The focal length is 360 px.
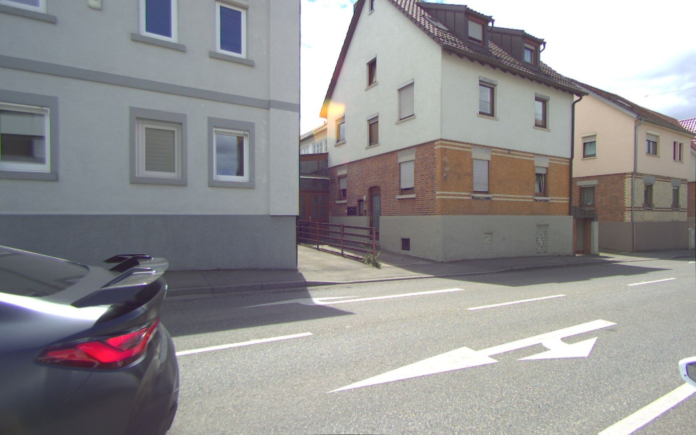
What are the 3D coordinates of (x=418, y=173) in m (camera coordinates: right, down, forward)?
(2.63, -1.76, 13.87)

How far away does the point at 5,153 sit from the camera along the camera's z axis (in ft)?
33.1

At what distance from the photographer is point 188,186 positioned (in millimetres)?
8647

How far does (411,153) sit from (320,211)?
7.67m

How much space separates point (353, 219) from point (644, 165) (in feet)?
60.1

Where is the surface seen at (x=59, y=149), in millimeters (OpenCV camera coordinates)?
(-6007, -1410, 7368)

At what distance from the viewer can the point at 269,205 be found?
9.57 meters

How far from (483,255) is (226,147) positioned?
10.7m

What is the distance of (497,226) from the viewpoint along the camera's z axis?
14.6 metres

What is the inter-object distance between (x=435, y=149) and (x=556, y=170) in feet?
25.1

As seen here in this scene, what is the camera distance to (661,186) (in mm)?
23293

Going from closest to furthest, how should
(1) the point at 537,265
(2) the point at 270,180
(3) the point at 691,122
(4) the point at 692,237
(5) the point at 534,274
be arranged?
(2) the point at 270,180 < (5) the point at 534,274 < (1) the point at 537,265 < (4) the point at 692,237 < (3) the point at 691,122

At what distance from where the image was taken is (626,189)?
20.8m

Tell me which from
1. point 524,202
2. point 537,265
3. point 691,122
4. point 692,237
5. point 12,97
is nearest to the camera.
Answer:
point 12,97

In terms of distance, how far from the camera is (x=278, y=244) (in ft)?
32.0

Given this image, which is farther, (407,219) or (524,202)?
(524,202)

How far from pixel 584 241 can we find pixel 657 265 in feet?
18.0

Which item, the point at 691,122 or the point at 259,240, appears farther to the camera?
the point at 691,122

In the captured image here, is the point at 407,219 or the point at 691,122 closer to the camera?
the point at 407,219

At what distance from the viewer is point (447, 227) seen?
13154 mm

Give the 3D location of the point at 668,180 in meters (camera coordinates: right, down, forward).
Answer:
(21.16, -2.52, 23.78)

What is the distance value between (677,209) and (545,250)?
52.8ft

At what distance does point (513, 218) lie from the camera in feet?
49.6
